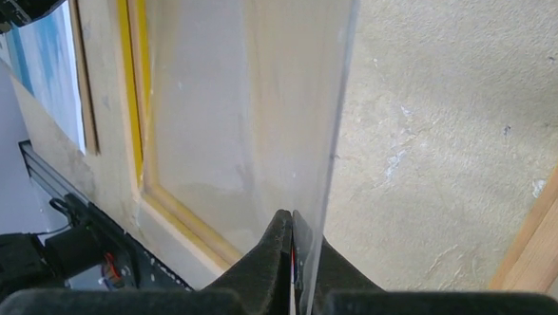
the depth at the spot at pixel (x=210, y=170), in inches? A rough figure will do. 13 inches.
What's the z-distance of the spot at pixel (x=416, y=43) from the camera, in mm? 180 millimeters.
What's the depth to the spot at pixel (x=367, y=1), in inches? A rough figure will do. 8 inches.
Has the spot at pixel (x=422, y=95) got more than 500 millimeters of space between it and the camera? No.
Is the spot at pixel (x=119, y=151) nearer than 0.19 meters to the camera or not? No.
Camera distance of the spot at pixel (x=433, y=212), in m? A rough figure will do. 0.20 meters.
